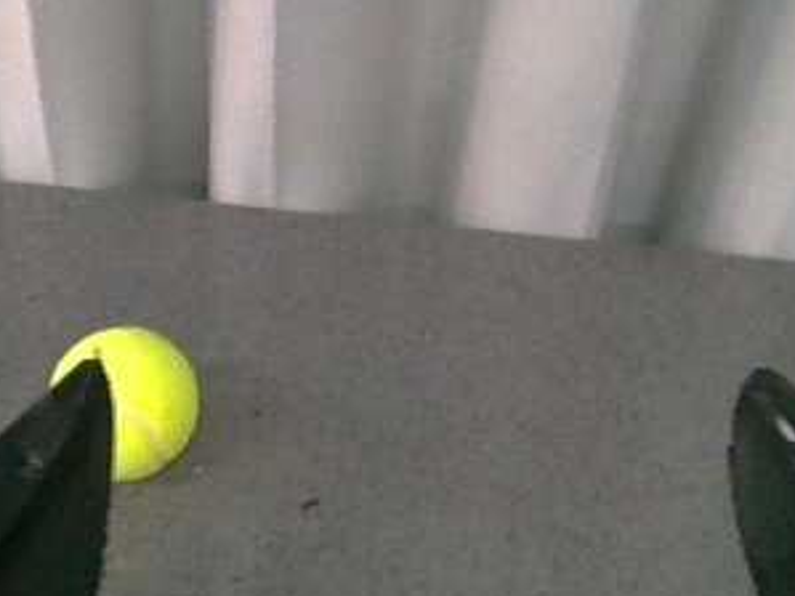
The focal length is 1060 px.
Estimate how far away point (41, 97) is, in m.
0.633
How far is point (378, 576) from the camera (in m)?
0.448
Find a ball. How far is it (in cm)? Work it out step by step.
Location: (150, 376)
Edge pixels: (96, 334), (175, 457)
Span in the image = √((175 − 96)² + (457 − 334)²) = 146 px
Physical span ≈ 6.5 cm
Distance from the camera = focal length × physical span / span in the image = 1060 × 6.5 / 146 = 47.2 cm
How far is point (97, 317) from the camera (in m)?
0.575
